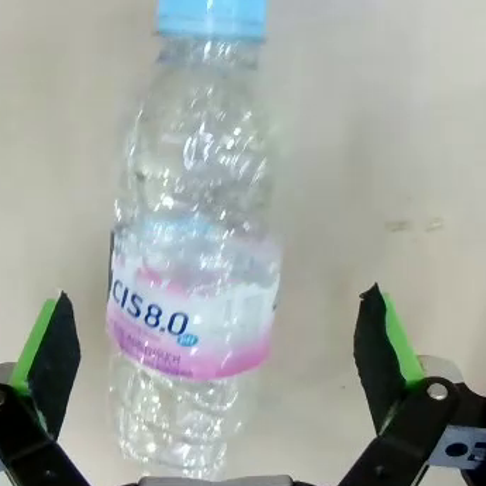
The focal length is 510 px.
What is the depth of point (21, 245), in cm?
20.2
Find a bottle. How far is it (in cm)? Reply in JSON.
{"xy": [196, 261], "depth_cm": 13.6}
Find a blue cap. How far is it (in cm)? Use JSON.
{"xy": [199, 4], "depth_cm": 12.9}
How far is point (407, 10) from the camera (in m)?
0.155
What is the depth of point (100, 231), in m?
0.194
